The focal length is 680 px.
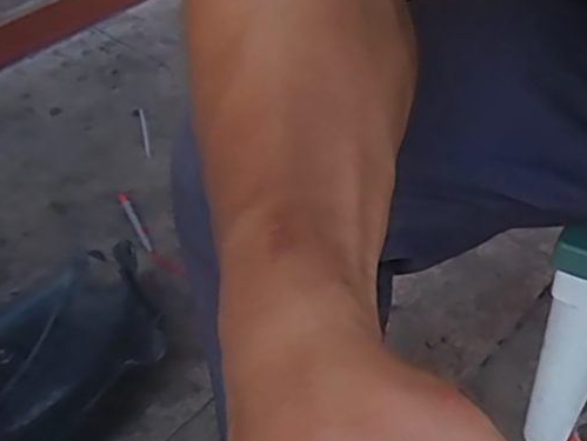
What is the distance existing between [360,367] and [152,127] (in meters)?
0.961

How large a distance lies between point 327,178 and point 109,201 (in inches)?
32.09

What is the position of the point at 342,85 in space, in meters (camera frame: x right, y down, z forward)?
(0.017, -0.045, 0.230)

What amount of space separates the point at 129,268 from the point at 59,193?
0.793 ft

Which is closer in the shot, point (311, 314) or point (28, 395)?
point (311, 314)

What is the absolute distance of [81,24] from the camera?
129.7cm

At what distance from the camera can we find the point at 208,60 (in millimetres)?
240

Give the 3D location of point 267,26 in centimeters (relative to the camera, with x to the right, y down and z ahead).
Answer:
(-0.8, -6.5, 23.3)

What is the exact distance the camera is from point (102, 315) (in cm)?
80.5

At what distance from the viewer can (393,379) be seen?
15.5 centimetres

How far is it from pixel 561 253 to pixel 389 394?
1.187ft

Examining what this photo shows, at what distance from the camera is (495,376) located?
0.734 m

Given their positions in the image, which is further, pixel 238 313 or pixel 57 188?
pixel 57 188

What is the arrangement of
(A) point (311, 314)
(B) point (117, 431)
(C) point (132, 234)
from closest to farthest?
(A) point (311, 314), (B) point (117, 431), (C) point (132, 234)

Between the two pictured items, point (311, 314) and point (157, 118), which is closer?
point (311, 314)

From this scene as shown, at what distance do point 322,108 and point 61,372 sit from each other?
623mm

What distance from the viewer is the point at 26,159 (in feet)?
3.382

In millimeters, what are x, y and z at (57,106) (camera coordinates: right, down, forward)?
(-377, -181, 1122)

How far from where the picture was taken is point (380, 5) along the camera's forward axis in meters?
0.261

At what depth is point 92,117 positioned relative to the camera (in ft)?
3.645

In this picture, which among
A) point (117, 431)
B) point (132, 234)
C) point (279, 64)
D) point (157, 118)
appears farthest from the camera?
point (157, 118)

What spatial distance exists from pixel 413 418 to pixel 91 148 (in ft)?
3.192

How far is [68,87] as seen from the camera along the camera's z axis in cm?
116.3
